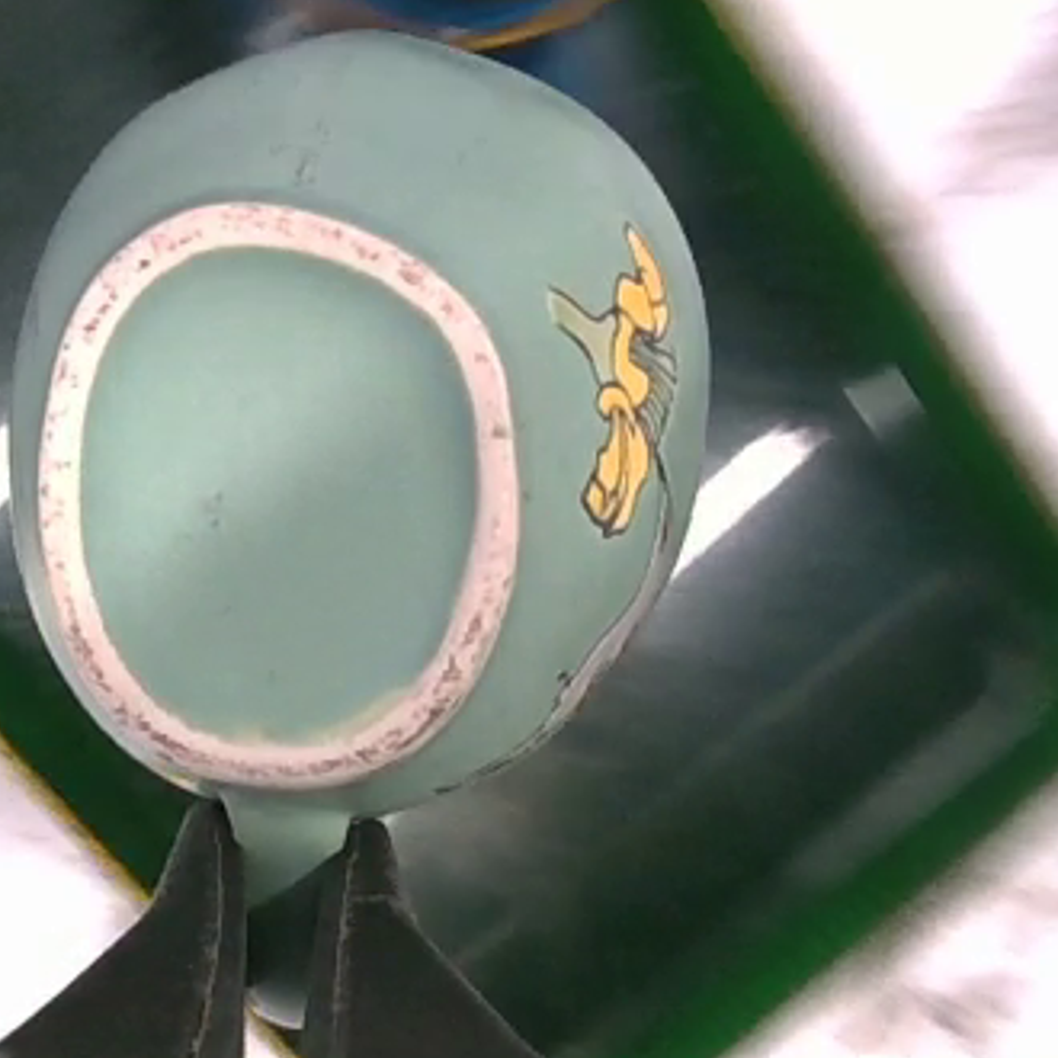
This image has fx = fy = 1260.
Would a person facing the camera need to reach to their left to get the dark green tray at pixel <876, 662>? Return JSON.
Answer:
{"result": "yes"}
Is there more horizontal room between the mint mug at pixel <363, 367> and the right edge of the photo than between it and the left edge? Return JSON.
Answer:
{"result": "yes"}
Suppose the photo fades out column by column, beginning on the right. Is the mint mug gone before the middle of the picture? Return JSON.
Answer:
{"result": "no"}
